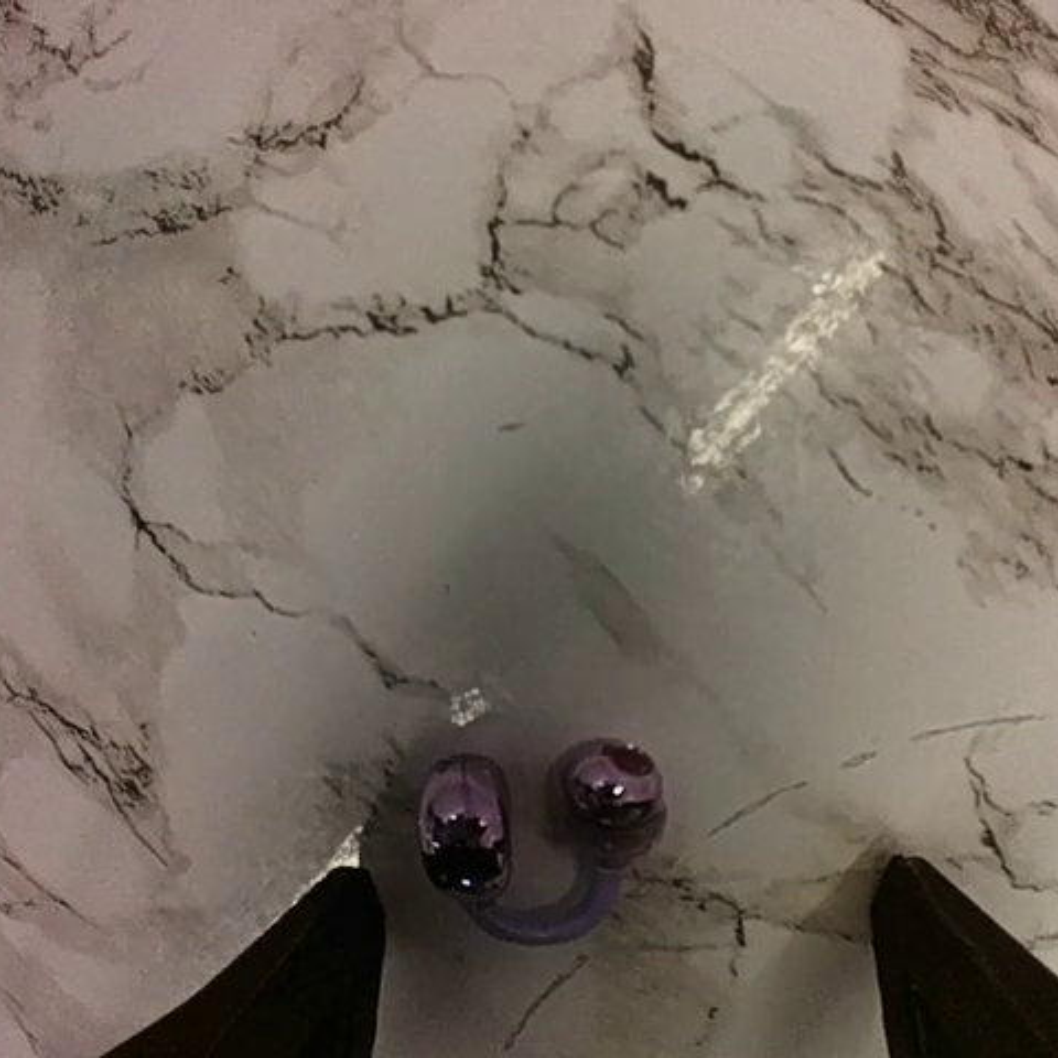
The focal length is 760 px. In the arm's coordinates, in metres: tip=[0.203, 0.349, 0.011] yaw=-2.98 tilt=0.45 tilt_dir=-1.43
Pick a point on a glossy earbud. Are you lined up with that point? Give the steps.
Glossy earbud: pixel (607, 783)
Where the gripper would land: (633, 904)
Error right in the image ≈ -0.004 m
Error up in the image ≈ 0.020 m
Image right, in the arm's axes = (cos(yaw), sin(yaw)) = (cos(-2.98), sin(-2.98)) = (-0.987, -0.161)
Image up, in the arm's axes = (-sin(yaw), cos(yaw)) = (0.161, -0.987)
Move = error right * image right + error up * image up = -0.004 * (-0.987, -0.161) + 0.020 * (0.161, -0.987) = (0.007, -0.019) m
Target = tip + move = (0.203, 0.349) + (0.007, -0.019) = (0.210, 0.330) m
Distance to move = sqrt(0.007^2 + (-0.019)^2) = 0.02025 m
Lined up (within 0.02 m)? 0.02025 >= 0.02, so no
